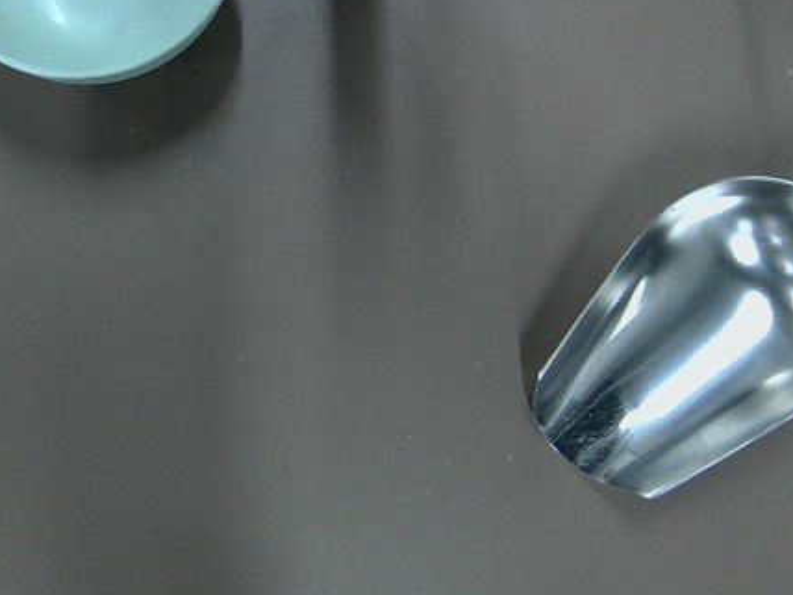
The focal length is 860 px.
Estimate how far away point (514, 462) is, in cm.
37.5
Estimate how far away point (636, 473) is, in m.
0.36
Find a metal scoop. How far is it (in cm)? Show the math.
Position in the image: (729, 319)
Edges: (661, 215), (784, 420)
Size in pixels = √((784 - 661)² + (420 - 215)²) = 239 px
Real size ≈ 9.7 cm
Depth = focal length × real size / size in pixels = 860 × 9.7 / 239 = 34.9 cm
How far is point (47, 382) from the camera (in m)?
0.38
